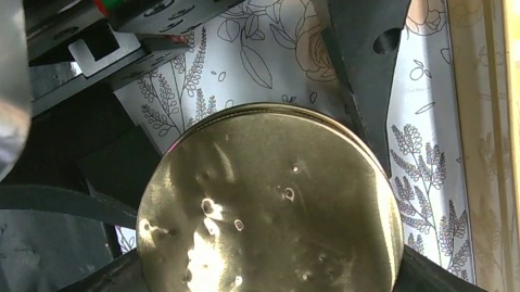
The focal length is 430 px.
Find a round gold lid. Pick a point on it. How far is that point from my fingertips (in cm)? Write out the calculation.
Where the fingertips would meet: pixel (272, 255), depth ≈ 14.9 cm
Round gold lid: pixel (269, 227), depth ≈ 12.6 cm
Forward = object depth - fingertip depth = 12.6 - 14.9 = -2.3 cm
Right of the fingertips ≈ -0.1 cm
Down from the fingertips ≈ -1.1 cm
Distance = sqrt(forward^2 + right^2 + down^2) = sqrt((-2.3)^2 + (-0.1)^2 + (-1.1)^2) = 2.6 cm
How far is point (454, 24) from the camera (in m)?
0.17
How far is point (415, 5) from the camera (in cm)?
16.7
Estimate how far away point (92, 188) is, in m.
0.13
